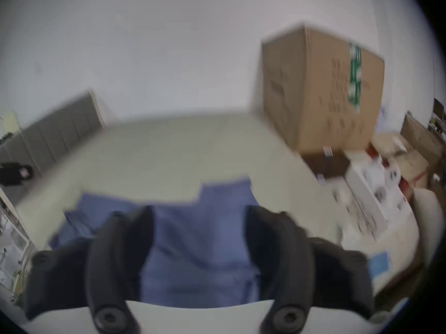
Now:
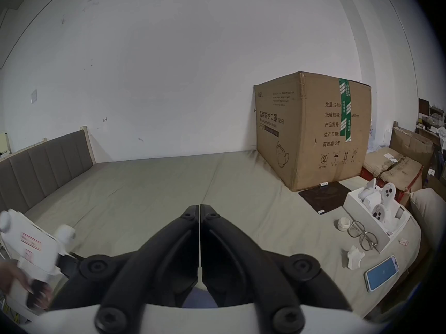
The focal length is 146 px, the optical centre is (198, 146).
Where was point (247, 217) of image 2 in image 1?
[243, 171]
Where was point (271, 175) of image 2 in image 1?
[273, 133]
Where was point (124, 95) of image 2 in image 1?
[128, 54]
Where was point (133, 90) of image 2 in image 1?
[137, 49]
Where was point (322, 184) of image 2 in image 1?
[325, 149]
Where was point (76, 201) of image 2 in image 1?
[83, 160]
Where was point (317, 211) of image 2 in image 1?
[316, 176]
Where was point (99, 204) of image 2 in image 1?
[105, 159]
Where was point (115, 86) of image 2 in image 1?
[118, 47]
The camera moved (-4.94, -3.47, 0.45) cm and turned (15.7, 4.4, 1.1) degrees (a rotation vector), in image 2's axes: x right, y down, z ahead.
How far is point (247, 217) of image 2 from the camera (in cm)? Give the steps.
In image 1: (243, 171)
Lens distortion: too large to triangulate
Estimated depth ≈ 45.2 cm
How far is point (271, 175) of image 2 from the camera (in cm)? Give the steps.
In image 1: (273, 133)
Lens distortion: too large to triangulate
Estimated depth ≈ 70.4 cm
